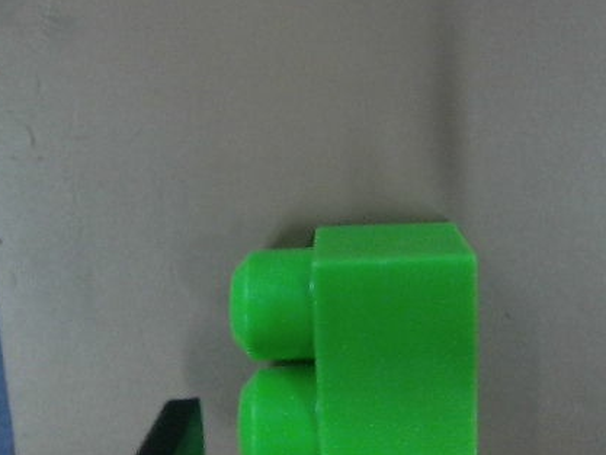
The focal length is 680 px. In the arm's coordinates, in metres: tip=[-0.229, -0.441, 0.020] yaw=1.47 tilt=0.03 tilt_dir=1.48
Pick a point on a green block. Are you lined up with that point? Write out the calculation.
Green block: at (375, 416)
Where the gripper would land: (404, 411)
Offset right in the image ~ -0.007 m
Offset up in the image ~ 0.000 m
Image right, in the arm's axes = (cos(yaw), sin(yaw)) = (cos(1.47), sin(1.47)) = (0.101, 0.995)
Image up, in the arm's axes = (-sin(yaw), cos(yaw)) = (-0.995, 0.101)
Move = offset right * image right + offset up * image up = -0.007 * (0.101, 0.995) + 0.000 * (-0.995, 0.101) = (-0.001, -0.007) m
Target = tip + move = (-0.229, -0.441) + (-0.001, -0.007) = (-0.230, -0.448) m
Length of the move = sqrt((-0.001)**2 + (-0.007)**2) = 0.007 m
Lined up (within 0.02 m)? 0.007 < 0.02, so yes
